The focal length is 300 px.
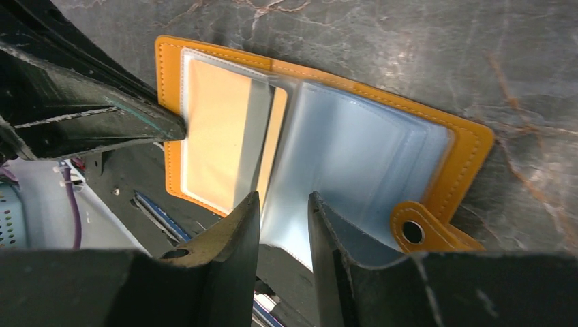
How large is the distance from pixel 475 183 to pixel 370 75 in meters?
0.061

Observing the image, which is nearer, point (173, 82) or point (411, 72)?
point (411, 72)

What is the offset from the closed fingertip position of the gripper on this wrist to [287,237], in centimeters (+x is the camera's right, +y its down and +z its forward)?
(0.1, 2.5, 1.9)

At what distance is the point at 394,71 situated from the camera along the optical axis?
123 millimetres

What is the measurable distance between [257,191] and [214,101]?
0.173 feet

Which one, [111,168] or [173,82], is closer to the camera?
[173,82]

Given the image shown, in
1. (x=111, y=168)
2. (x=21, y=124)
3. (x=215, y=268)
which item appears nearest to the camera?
(x=215, y=268)

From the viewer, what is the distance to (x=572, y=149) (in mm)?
95

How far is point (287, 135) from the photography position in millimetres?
149

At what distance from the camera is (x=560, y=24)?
9.2 centimetres

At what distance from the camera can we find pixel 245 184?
17.1cm

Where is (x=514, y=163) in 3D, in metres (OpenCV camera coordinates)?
(0.082, 0.000, 0.105)

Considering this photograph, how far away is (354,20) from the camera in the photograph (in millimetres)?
129

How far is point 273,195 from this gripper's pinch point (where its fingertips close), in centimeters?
1.8

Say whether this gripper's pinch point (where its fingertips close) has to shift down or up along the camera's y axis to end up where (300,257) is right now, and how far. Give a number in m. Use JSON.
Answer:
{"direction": "down", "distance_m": 0.036}

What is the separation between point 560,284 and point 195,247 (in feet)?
0.240

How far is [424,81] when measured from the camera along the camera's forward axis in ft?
0.384

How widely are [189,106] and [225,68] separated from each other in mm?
33

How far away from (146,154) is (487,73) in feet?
0.813

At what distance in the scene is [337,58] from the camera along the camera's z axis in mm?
136

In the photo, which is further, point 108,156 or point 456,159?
point 108,156

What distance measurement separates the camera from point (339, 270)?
6.8 cm

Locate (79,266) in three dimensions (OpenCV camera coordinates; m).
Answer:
(-0.023, 0.011, 0.033)

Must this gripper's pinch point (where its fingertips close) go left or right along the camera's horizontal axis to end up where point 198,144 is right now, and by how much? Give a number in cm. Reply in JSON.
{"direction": "left", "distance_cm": 5.0}

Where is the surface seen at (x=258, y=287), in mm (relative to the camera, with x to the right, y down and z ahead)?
(-20, 85, 203)

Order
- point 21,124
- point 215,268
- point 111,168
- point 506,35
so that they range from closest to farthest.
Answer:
point 215,268
point 506,35
point 21,124
point 111,168

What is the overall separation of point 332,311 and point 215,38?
0.542ft
